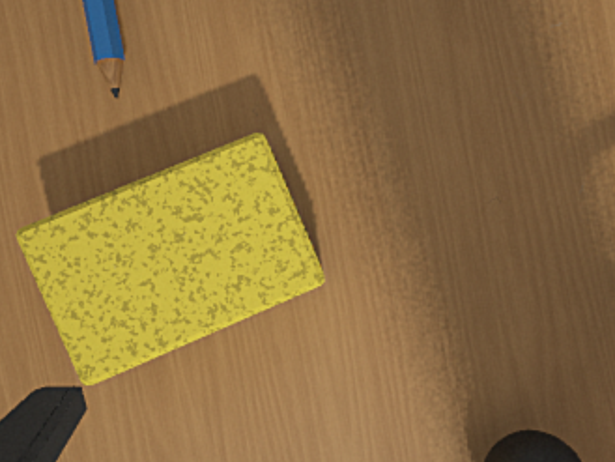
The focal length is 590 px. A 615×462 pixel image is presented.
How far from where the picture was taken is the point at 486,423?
0.235 m

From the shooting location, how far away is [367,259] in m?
0.234

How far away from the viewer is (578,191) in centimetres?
23.3

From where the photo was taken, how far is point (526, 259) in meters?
0.233

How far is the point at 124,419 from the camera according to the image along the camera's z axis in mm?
236

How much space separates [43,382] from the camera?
23.6cm
